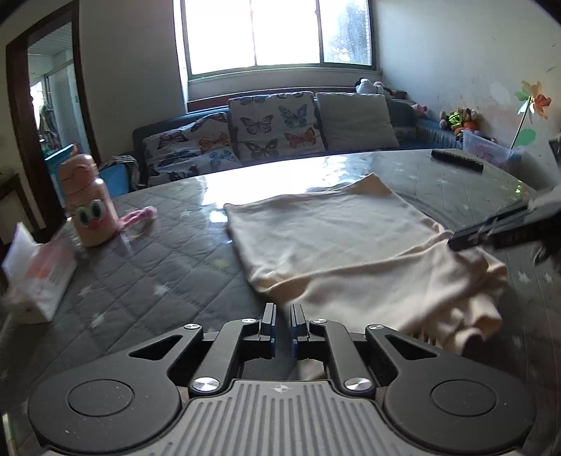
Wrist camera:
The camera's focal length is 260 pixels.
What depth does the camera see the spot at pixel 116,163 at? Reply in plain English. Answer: Estimated at 1.356 metres.
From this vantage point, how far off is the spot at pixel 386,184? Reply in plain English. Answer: Somewhere near 0.475 metres.
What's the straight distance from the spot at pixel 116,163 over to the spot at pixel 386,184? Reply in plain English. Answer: My estimate is 1.593 metres.
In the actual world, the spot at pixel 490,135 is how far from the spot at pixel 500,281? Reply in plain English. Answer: Straight line: 1.915 metres.
